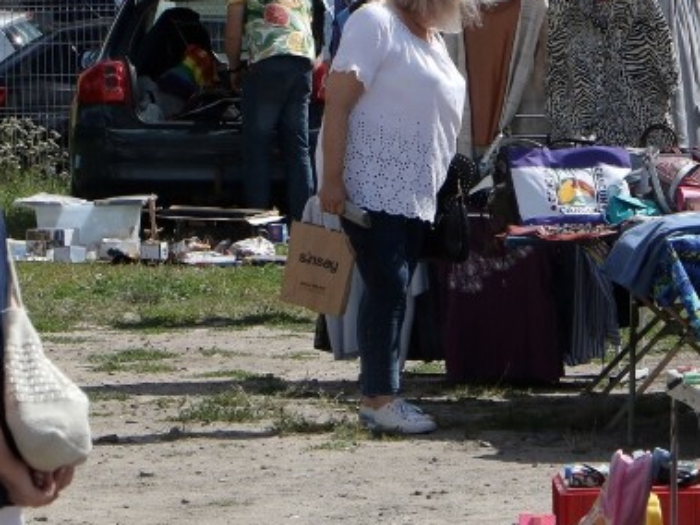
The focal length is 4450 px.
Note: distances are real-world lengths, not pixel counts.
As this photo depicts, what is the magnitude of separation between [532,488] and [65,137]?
64.6 ft

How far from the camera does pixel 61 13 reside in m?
36.7

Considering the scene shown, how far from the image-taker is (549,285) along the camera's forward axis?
19.7 m

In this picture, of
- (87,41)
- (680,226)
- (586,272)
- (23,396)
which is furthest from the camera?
(87,41)

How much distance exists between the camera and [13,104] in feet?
115

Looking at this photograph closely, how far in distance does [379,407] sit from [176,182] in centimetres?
1187

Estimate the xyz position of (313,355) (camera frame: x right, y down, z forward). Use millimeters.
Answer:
(-187, 473, 22590)

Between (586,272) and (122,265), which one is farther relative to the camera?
(122,265)

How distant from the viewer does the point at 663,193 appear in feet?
65.5

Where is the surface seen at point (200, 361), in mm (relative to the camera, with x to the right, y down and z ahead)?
(-751, 496, 22399)

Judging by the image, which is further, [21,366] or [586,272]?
[586,272]

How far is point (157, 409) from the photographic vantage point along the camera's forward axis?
1966 cm

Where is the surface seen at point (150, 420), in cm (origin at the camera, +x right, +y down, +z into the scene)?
(-86, 68, 1914)

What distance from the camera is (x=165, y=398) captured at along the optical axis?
2015cm

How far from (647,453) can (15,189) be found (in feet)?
71.5

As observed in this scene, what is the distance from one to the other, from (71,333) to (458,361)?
467cm

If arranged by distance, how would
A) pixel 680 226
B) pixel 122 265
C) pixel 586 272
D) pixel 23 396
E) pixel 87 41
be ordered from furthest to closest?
pixel 87 41, pixel 122 265, pixel 586 272, pixel 680 226, pixel 23 396

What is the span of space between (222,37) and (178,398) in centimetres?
1223

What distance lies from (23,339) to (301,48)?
1917 cm

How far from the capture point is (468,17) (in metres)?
18.2

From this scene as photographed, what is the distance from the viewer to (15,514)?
8569mm

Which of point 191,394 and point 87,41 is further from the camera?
point 87,41

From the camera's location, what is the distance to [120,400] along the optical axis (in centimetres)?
2011
